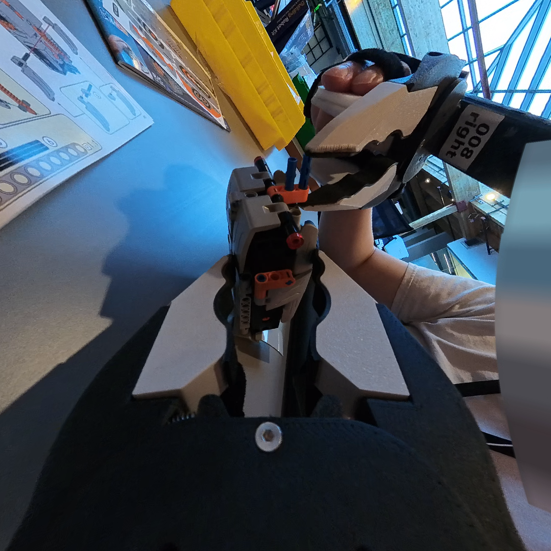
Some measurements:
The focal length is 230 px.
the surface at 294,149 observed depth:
763 mm
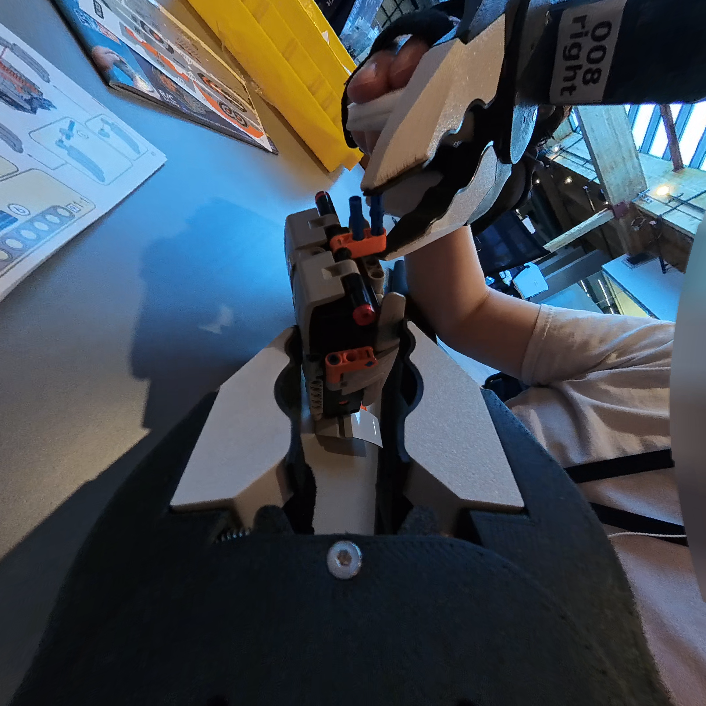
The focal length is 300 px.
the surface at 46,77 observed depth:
168 mm
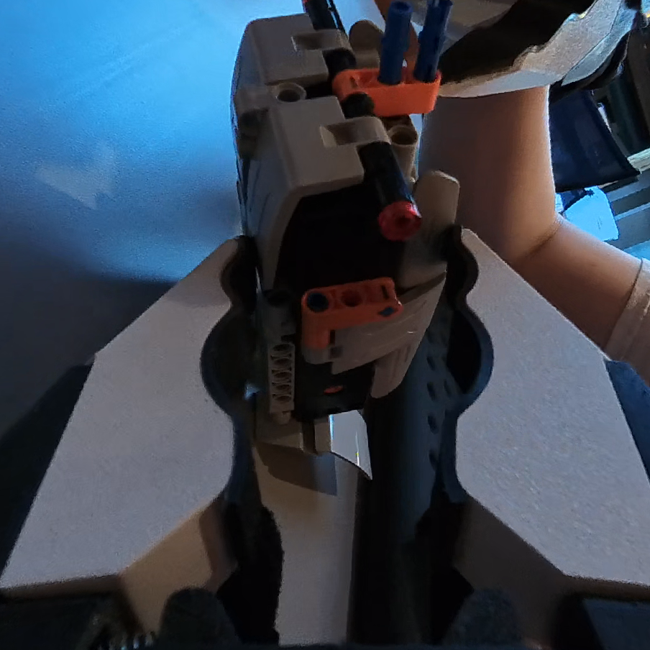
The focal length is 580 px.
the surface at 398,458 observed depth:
255 mm
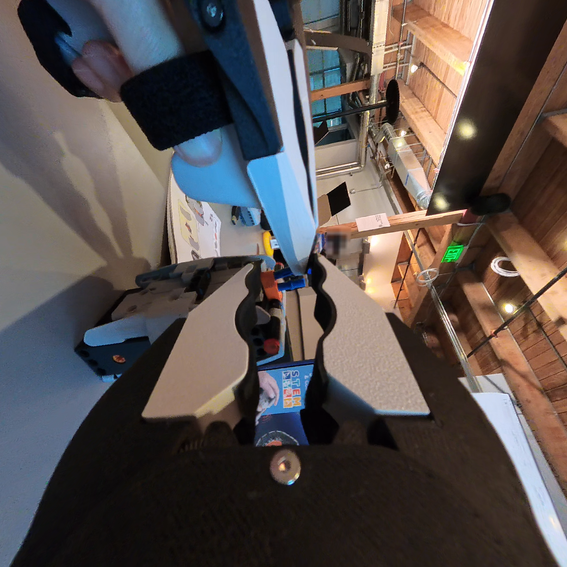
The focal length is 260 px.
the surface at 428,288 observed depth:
4917 mm
